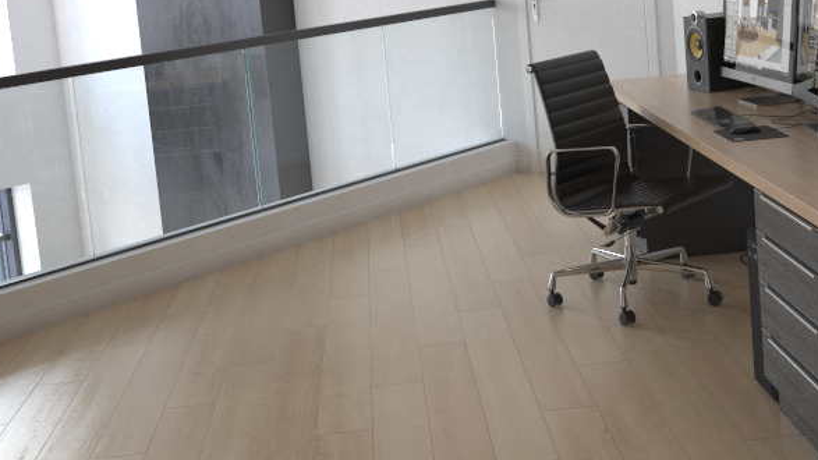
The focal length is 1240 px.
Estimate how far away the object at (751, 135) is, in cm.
434.5
